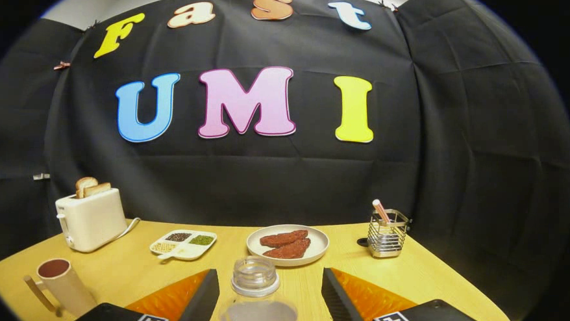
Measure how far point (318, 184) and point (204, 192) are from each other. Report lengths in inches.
approx. 16.1 inches
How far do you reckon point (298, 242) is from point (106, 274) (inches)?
approx. 18.4 inches
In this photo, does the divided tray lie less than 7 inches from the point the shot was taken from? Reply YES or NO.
NO
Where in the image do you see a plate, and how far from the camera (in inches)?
(287, 243), 18.6 inches
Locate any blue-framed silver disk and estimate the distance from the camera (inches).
I don't see any blue-framed silver disk in this image.
